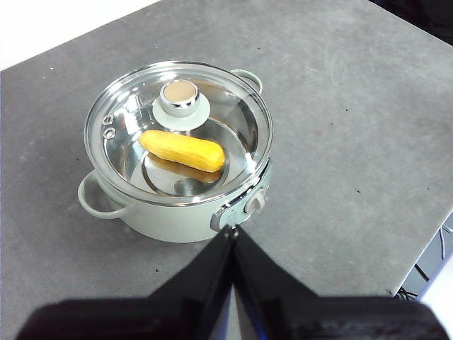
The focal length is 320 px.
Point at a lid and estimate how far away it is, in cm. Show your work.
Location: (195, 99)
Opposite edges: (84, 133), (271, 133)
Apparent size = 271 − 84 = 187 px
Actual size ≈ 23.9 cm
Depth = focal length × actual size / apparent size = 320 × 23.9 / 187 = 40.9 cm
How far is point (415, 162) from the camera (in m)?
0.576
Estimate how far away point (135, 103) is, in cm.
46.3
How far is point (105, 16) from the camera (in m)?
0.734
